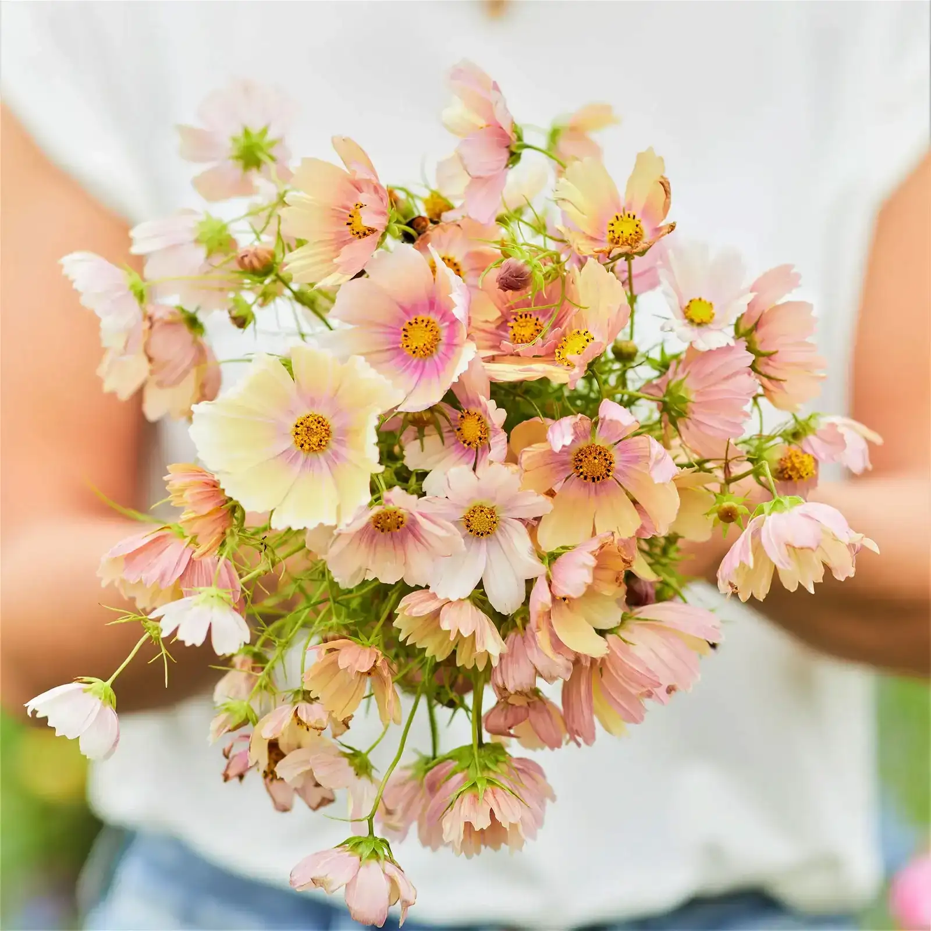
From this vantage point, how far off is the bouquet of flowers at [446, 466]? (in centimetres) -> around 43.3cm
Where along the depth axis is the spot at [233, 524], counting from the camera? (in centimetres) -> around 42.8cm
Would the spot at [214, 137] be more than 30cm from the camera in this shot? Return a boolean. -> true
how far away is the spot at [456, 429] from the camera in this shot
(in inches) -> around 17.1in
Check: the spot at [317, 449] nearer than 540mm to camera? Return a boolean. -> true
